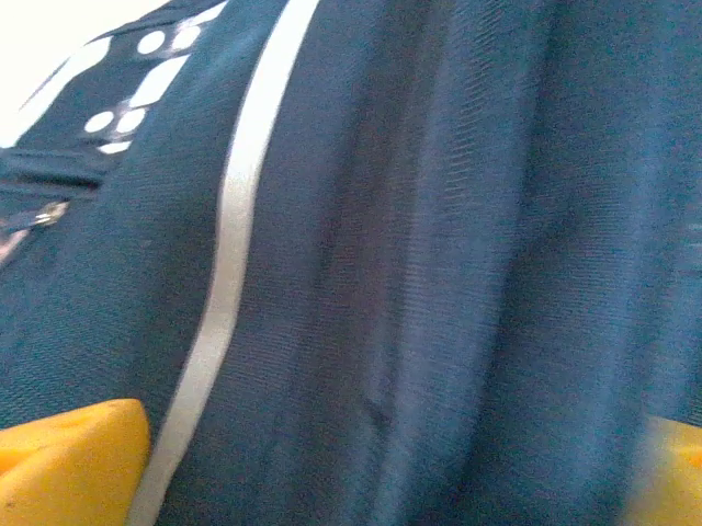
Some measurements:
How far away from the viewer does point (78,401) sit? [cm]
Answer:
11.8 cm
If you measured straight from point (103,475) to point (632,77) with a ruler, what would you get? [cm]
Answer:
12.1 cm
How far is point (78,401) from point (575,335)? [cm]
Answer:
12.4 cm
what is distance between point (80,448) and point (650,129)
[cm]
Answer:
11.3 cm
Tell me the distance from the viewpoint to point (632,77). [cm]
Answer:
7.9 cm
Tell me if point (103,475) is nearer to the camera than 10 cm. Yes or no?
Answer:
Yes
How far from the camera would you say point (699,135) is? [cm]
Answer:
7.8 cm
